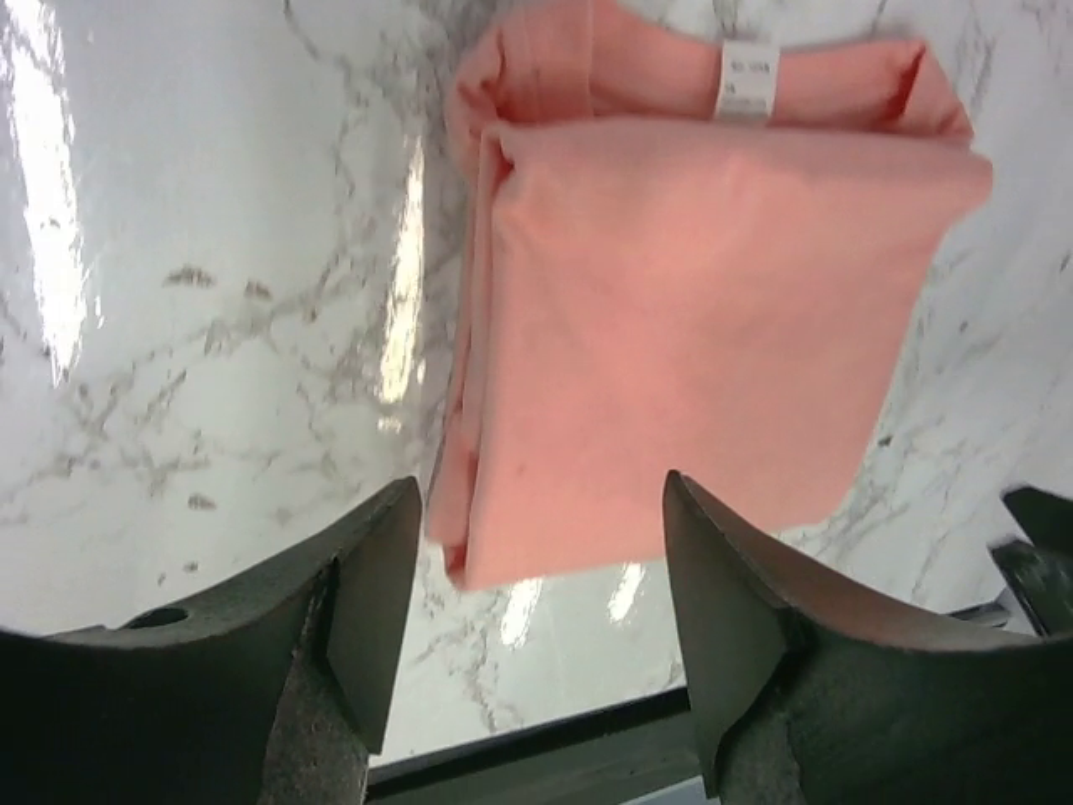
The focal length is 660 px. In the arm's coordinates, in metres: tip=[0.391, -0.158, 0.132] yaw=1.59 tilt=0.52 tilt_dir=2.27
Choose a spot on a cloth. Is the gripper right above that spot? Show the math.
Cloth: pixel (691, 285)
Where the gripper would land: (410, 300)
Offset right in the picture ≈ 0.097 m
Offset up in the picture ≈ 0.002 m
Picture right, in the arm's axes = (cos(yaw), sin(yaw)) = (cos(1.59), sin(1.59)) = (-0.019, 1.000)
Picture up, in the arm's axes = (-sin(yaw), cos(yaw)) = (-1.000, -0.019)
Move = offset right × picture right + offset up × picture up = 0.097 × (-0.019, 1.000) + 0.002 × (-1.000, -0.019) = (-0.004, 0.097) m
Target = tip + move = (0.391, -0.158) + (-0.004, 0.097) = (0.387, -0.061) m
Length of the move = √((-0.004)² + 0.097²) = 0.097 m
Lined up (within 0.02 m)? 0.097 ≥ 0.02, so no
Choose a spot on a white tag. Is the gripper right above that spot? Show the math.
White tag: pixel (750, 66)
Where the gripper would land: (410, 300)
Offset right in the picture ≈ 0.129 m
Offset up in the picture ≈ 0.074 m
Picture right, in the arm's axes = (cos(yaw), sin(yaw)) = (cos(1.59), sin(1.59)) = (-0.019, 1.000)
Picture up, in the arm's axes = (-sin(yaw), cos(yaw)) = (-1.000, -0.019)
Move = offset right × picture right + offset up × picture up = 0.129 × (-0.019, 1.000) + 0.074 × (-1.000, -0.019) = (-0.076, 0.128) m
Target = tip + move = (0.391, -0.158) + (-0.076, 0.128) = (0.315, -0.030) m
Length of the move = √((-0.076)² + 0.128²) = 0.149 m
Lined up (within 0.02 m)? 0.149 ≥ 0.02, so no
